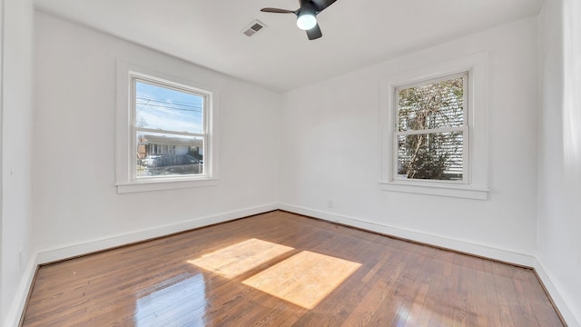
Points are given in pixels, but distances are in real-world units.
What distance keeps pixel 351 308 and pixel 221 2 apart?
2.82 m

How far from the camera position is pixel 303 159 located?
173 inches

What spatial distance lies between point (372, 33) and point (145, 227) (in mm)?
3704

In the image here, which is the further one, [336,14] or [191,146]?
[191,146]

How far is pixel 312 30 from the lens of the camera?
7.17 ft

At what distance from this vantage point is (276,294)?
1.80 meters

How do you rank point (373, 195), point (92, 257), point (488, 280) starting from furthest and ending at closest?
point (373, 195) > point (92, 257) > point (488, 280)

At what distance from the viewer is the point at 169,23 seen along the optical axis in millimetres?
2389

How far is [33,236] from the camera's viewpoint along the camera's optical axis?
7.11 feet

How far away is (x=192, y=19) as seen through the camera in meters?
2.33

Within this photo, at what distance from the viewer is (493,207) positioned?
97.1 inches

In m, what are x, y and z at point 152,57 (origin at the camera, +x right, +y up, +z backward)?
(-1.86, 1.43, -3.01)

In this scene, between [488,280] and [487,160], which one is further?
[487,160]

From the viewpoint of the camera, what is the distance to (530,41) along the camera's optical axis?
2.27m

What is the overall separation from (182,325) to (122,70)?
9.47 feet

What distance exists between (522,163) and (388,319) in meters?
2.19

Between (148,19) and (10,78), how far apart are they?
4.50 feet

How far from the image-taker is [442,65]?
2.77m

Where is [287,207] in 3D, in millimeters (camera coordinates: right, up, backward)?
(-66, -915, -4641)

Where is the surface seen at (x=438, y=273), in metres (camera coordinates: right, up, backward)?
(1.42, -1.07, -2.16)

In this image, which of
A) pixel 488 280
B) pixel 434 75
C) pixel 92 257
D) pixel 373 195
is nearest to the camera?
pixel 488 280

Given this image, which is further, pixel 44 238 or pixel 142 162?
pixel 142 162

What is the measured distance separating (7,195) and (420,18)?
3611 mm
